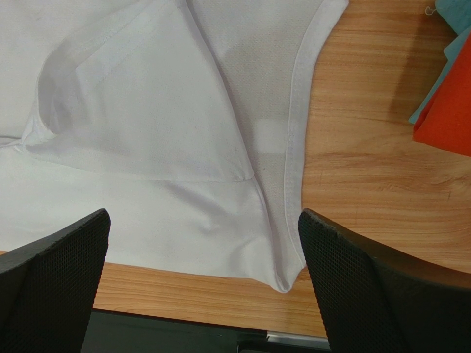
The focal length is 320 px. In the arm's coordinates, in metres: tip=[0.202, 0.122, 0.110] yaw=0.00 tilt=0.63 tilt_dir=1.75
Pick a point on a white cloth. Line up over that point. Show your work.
White cloth: at (155, 86)
Spot straight below the gripper: (223, 163)
Offset right in the picture ≈ -0.051 m
Offset up in the picture ≈ 0.058 m
Picture right, in the arm's axes = (cos(yaw), sin(yaw)) = (cos(0.00), sin(0.00)) = (1.000, 0.000)
Picture up, in the arm's axes = (-sin(yaw), cos(yaw)) = (0.000, 1.000)
Move = offset right × picture right + offset up × picture up = -0.051 × (1.000, 0.000) + 0.058 × (0.000, 1.000) = (-0.051, 0.058) m
Goal = tip + move = (0.202, 0.122) + (-0.051, 0.058) = (0.151, 0.180) m
Length of the move = √((-0.051)² + 0.058²) = 0.077 m
Lined up before moving (within 0.02 m)? 0.077 ≥ 0.02, so no
